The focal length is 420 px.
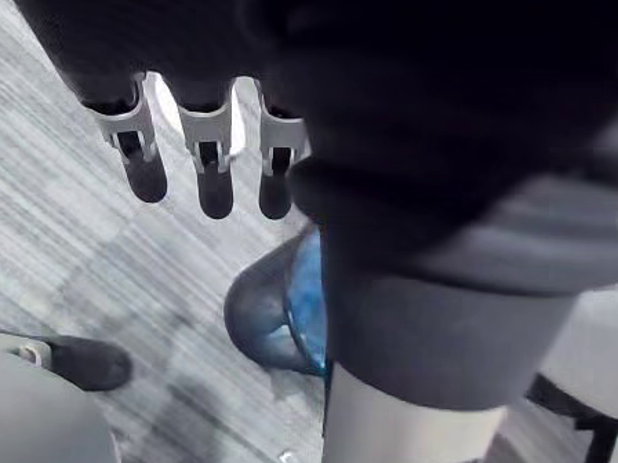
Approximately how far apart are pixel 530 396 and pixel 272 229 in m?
0.667

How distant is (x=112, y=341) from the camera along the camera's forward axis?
0.541 metres

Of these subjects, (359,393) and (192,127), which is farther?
(192,127)

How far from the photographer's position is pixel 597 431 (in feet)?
3.167

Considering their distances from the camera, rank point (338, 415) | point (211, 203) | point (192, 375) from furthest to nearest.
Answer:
point (192, 375), point (211, 203), point (338, 415)

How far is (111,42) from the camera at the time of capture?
0.234 feet

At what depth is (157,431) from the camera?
21.36 inches

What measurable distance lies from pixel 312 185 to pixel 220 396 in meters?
0.595

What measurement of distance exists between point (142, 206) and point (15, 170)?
15.8cm

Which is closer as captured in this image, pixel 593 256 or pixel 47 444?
pixel 593 256

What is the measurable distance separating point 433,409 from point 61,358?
55.3 cm

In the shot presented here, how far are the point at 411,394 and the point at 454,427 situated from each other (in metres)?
0.011

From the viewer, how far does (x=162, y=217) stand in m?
0.610

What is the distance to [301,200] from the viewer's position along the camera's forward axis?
0.077 m

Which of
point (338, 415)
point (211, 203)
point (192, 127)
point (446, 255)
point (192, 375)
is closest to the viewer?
point (446, 255)

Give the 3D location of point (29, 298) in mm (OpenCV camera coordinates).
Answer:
(-353, 84, 508)

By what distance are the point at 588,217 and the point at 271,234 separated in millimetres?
642

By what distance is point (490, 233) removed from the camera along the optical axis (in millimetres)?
56

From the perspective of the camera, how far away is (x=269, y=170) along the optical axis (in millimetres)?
137

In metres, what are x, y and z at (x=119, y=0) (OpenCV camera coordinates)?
(-0.028, -0.033, 0.063)

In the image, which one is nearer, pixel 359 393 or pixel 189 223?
pixel 359 393

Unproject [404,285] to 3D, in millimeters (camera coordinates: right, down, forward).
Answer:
(14, 8, 63)

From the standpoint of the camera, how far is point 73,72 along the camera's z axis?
3.27 inches
